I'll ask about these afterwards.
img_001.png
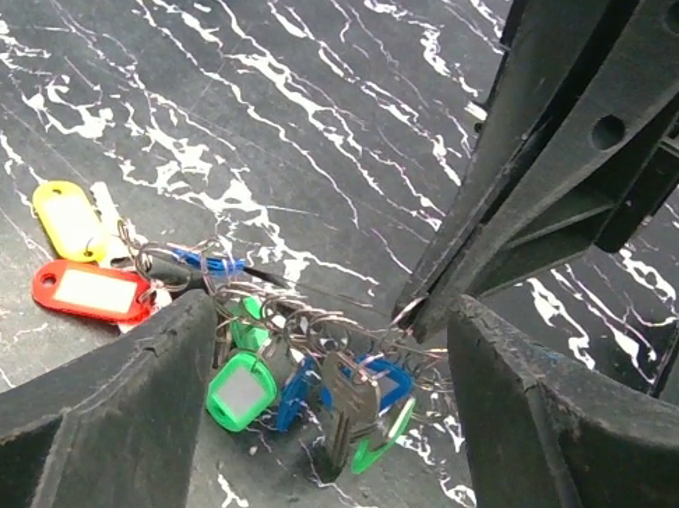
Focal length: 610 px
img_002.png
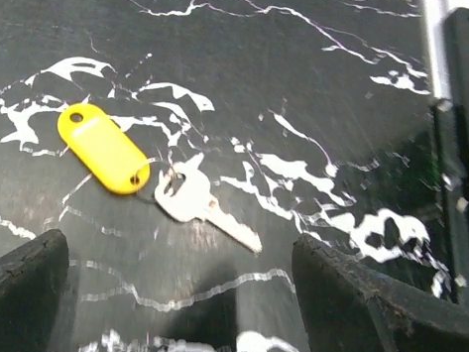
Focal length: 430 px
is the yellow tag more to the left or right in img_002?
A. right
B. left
B. left
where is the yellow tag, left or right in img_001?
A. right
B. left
B. left
